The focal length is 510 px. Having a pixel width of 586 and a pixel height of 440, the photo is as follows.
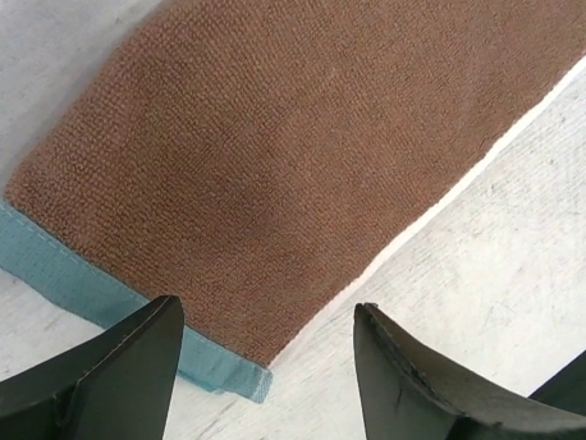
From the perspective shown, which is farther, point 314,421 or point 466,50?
point 314,421

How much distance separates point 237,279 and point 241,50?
0.081 metres

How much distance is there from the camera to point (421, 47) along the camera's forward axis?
0.612ft

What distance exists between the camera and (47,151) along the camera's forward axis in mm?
144

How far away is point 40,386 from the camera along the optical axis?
7.9cm

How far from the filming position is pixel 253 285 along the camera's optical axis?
195mm

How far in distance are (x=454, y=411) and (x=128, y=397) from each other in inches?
2.57

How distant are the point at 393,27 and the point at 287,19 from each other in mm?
41

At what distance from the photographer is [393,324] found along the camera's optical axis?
11.9 centimetres

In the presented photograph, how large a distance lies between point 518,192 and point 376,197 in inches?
3.34

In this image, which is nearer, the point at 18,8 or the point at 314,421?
the point at 18,8

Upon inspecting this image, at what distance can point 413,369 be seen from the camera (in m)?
0.091

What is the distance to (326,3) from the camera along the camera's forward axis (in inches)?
6.44

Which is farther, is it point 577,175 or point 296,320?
point 577,175

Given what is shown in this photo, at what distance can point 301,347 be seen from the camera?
222 mm

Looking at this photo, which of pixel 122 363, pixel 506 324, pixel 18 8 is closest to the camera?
pixel 122 363

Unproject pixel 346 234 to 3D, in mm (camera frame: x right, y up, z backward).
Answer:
(22, -6, -206)

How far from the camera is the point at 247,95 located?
16.3cm

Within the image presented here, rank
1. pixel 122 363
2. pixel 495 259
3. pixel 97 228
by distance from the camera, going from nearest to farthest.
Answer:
pixel 122 363 → pixel 97 228 → pixel 495 259

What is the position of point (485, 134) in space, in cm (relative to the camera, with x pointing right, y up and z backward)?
(8.2, 3.6, -21.9)

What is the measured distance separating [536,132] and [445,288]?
8.4 cm

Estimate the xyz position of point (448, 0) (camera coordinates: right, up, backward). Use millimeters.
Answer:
(55, 78, -184)

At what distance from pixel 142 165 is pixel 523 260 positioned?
20.8 cm
